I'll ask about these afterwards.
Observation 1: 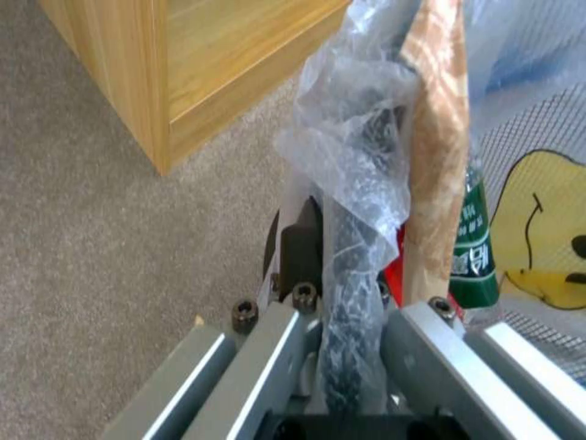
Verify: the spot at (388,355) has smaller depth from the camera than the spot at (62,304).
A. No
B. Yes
B.
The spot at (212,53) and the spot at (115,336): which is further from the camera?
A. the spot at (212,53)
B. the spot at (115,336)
A.
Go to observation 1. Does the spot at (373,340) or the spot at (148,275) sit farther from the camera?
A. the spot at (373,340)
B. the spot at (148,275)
B.
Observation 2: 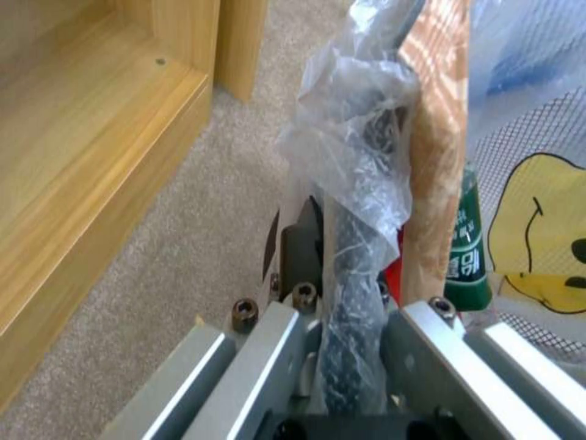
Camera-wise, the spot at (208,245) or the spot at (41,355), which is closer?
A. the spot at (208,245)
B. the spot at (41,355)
B.
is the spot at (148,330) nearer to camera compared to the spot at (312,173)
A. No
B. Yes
A.
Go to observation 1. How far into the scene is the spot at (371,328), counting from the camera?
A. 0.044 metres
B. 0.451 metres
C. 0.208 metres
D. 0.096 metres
D.
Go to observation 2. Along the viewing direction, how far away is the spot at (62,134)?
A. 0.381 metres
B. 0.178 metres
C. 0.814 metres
A.
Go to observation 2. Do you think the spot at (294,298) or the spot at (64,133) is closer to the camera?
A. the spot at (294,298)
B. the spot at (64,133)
A.
